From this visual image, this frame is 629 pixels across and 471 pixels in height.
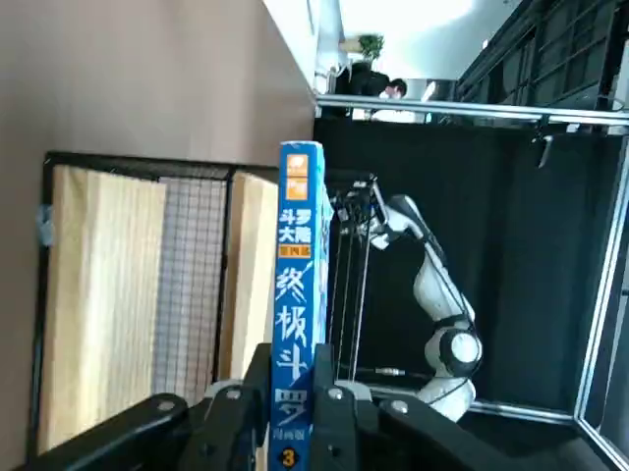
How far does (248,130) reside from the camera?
0.74 meters

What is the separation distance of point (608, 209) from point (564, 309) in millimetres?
407

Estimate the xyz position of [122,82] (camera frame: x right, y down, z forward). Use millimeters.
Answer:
(-186, -152, 364)

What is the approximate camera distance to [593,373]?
56.98 inches

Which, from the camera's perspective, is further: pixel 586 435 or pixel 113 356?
pixel 586 435

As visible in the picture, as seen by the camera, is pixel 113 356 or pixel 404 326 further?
pixel 404 326

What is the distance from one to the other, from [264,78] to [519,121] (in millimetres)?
1034

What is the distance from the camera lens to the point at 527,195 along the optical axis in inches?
56.96

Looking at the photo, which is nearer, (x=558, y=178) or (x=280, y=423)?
(x=280, y=423)

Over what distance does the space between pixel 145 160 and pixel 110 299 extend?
0.498 feet

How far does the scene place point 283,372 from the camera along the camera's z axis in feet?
0.42

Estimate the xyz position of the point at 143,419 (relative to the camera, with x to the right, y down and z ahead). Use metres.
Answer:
(-0.044, 0.046, 0.097)

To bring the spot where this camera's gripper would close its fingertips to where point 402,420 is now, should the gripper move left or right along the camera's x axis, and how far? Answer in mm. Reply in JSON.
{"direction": "right", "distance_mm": 30}

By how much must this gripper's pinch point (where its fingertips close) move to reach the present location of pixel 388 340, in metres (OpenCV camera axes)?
(0.295, 0.345, 1.351)

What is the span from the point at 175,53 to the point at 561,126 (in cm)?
142.1

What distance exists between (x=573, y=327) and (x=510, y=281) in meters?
0.30

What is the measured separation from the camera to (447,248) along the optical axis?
1.51 metres

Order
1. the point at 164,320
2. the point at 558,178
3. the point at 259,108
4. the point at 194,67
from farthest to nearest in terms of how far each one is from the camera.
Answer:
the point at 558,178 > the point at 259,108 > the point at 194,67 > the point at 164,320

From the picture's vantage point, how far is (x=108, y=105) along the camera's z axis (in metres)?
0.35

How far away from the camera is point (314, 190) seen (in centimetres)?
13.3

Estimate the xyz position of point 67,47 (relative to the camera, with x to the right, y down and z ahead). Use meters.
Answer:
(-0.195, -0.152, 0.296)

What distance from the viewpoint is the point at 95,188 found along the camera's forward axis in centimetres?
32.3

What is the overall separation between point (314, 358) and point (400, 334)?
144.3 centimetres

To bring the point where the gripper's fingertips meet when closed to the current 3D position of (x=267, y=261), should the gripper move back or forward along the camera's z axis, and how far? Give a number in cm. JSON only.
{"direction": "forward", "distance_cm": 18.9}

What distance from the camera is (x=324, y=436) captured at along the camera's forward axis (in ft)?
0.27

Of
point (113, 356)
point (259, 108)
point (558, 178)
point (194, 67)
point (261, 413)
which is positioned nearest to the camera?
point (261, 413)

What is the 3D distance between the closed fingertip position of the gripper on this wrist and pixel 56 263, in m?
0.24
